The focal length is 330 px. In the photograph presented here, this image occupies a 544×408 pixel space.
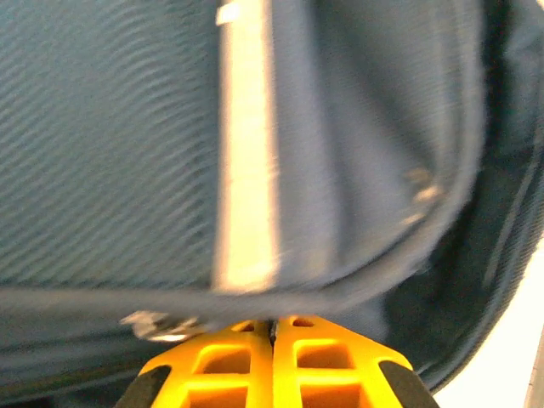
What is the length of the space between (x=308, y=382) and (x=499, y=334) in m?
0.154

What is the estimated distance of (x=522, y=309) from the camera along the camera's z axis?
170mm

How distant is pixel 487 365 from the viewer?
156 mm

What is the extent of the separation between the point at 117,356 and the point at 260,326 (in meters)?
0.039

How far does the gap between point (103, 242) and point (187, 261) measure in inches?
0.68

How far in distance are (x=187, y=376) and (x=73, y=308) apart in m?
0.026

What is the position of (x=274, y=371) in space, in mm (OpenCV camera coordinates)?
(1, 31, 60)

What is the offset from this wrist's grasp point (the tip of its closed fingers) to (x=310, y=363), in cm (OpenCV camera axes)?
(0.7, 0.0, -2.0)

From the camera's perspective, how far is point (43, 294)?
0.064 metres

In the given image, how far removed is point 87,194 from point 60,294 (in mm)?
20

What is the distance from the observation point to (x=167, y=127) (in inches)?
2.84

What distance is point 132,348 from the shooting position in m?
0.084

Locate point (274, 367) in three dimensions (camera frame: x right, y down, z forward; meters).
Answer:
(0.001, 0.030, 0.062)

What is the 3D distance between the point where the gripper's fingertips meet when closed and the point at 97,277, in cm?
4.9

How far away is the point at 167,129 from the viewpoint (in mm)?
72

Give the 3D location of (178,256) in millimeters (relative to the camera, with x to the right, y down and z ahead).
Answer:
(-19, 11, 69)

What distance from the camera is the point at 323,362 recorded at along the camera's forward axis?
0.239ft

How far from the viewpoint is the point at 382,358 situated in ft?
0.208

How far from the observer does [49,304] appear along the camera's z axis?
6.4 centimetres
